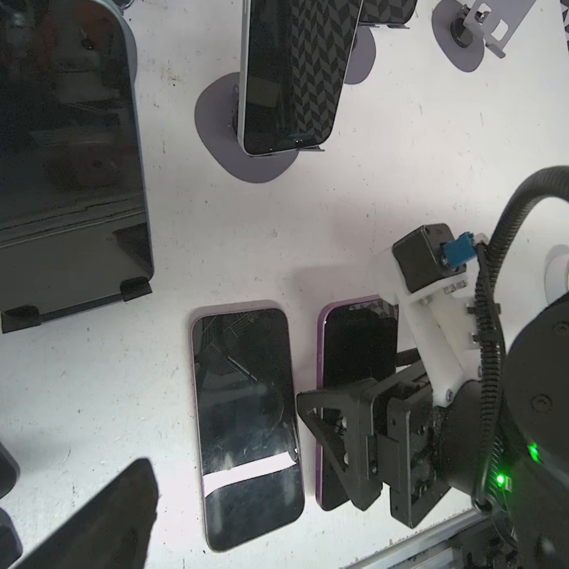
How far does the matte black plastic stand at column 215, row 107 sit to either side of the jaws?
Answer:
8.4 centimetres left
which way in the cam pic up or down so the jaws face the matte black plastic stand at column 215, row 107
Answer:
Up
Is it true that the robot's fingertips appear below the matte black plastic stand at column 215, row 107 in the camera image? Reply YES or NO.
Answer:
YES
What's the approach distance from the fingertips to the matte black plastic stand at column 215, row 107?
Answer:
Approx. 26.0 centimetres
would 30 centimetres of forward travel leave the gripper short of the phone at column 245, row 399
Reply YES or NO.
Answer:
NO
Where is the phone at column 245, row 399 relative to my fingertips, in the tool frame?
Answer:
5.6 centimetres left, 11.5 centimetres down and 14.0 centimetres forward
